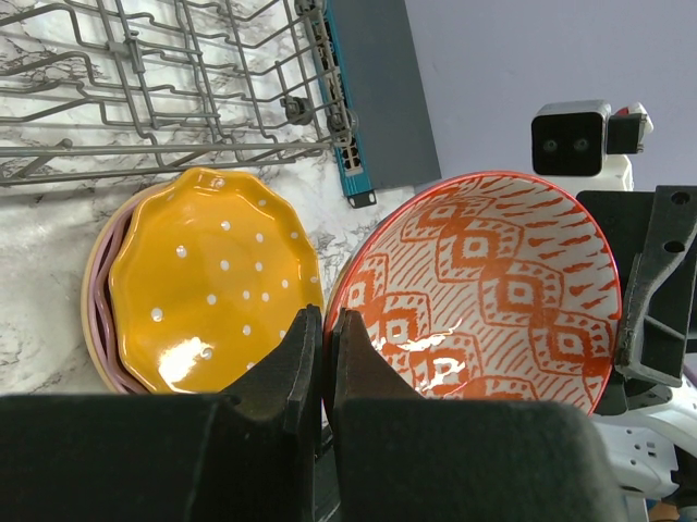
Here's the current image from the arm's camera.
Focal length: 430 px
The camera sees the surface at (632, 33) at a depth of 0.63 meters.
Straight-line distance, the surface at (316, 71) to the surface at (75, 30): 0.32 meters.
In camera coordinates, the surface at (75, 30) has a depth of 0.30 meters.
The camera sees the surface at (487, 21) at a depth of 0.72 meters.
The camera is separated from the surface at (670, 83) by 0.62 meters.
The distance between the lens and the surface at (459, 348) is 0.19 meters.
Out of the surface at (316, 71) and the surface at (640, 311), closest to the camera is the surface at (640, 311).
